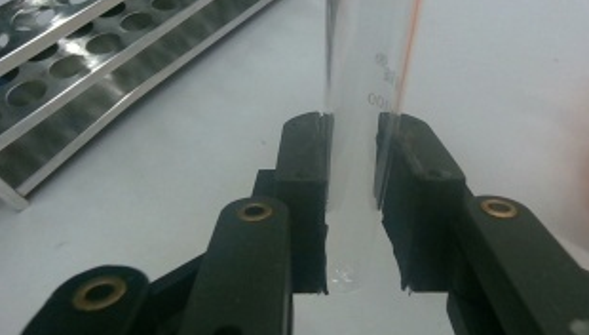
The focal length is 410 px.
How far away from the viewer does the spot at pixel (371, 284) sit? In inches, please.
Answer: 7 inches
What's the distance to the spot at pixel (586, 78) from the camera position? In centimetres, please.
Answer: 24 centimetres
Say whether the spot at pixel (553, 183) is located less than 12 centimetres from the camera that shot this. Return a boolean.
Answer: false
